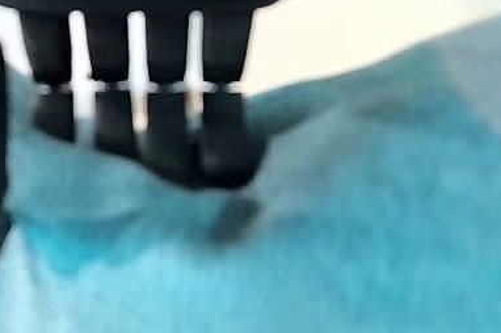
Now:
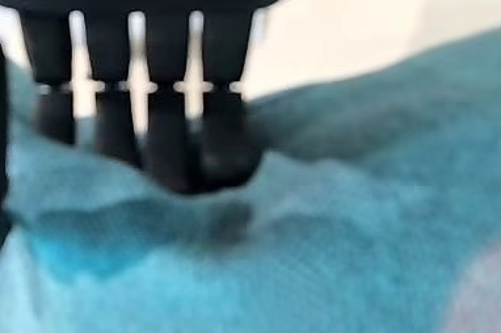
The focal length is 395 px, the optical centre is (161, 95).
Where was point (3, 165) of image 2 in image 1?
on the gripper
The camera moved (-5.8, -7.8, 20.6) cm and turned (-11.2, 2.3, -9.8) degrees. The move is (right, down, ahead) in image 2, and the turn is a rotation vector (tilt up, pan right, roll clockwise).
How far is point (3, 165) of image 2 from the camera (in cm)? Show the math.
Match in image 1: it moves with the camera, so can't triangulate
Depth ≈ 8.9 cm
